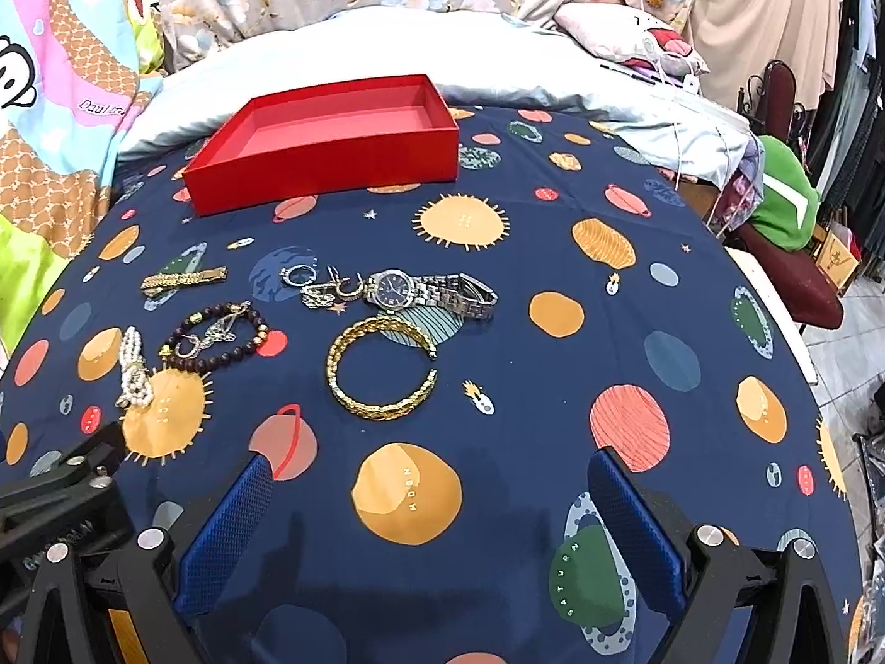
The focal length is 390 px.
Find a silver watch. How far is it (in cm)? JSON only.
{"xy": [392, 291], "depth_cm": 22.6}
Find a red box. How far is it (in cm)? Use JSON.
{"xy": [273, 169], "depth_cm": 27.9}
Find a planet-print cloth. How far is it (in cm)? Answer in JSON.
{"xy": [430, 578], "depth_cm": 13.8}
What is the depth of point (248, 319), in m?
0.23
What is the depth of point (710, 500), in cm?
14.9
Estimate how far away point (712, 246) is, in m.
0.28
